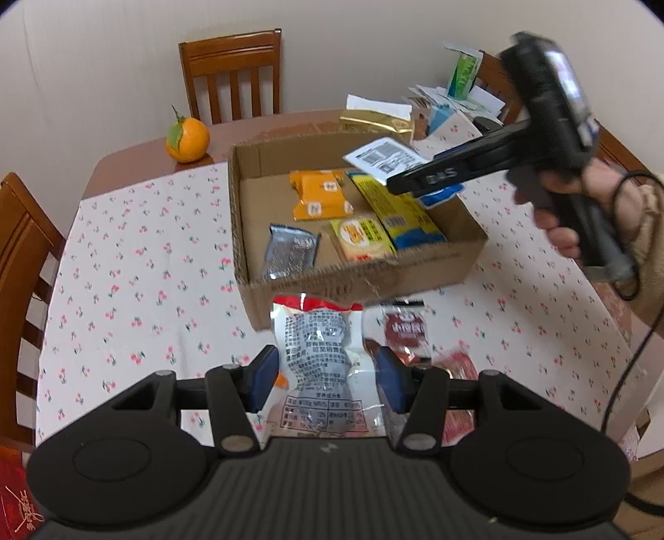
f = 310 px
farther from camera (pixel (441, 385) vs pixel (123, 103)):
Pixel (123, 103)
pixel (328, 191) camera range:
0.371 meters
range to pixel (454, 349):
0.298 meters
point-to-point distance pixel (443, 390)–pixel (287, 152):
0.407 meters
